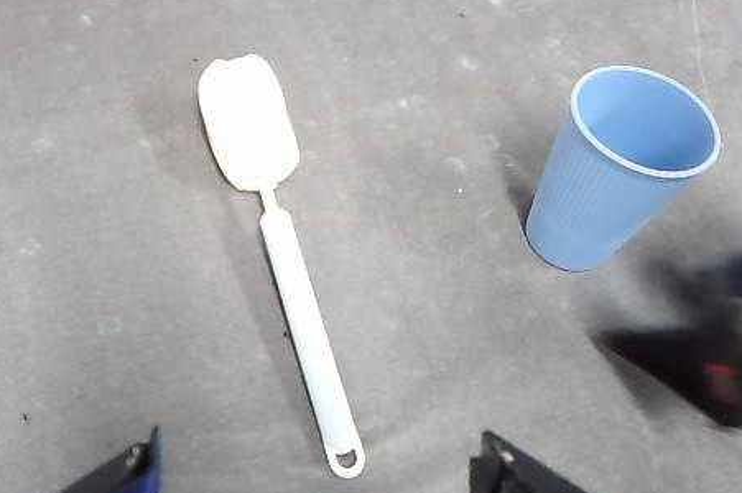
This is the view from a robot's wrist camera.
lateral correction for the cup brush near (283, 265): left 2.1cm
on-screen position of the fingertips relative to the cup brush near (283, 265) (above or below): below
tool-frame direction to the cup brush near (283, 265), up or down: down
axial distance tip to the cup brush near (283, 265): 30.3cm
